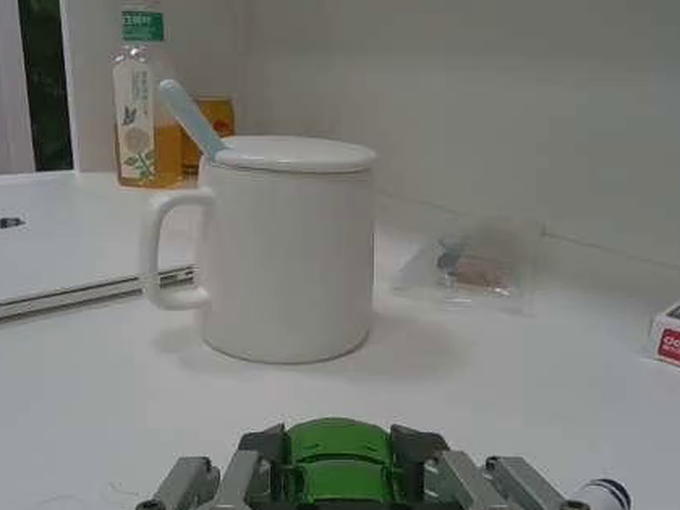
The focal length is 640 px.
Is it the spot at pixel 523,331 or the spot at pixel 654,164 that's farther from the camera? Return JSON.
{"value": "spot at pixel 654,164"}
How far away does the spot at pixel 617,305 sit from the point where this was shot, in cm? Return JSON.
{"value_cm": 40.4}
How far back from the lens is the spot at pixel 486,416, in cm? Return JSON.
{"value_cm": 26.4}
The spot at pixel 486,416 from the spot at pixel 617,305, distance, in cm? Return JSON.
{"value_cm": 18.3}
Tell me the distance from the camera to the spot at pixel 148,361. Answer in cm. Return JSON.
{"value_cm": 29.2}
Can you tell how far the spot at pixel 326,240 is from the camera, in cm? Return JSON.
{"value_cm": 28.5}
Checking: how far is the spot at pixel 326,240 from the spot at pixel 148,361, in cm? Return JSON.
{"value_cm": 10.2}
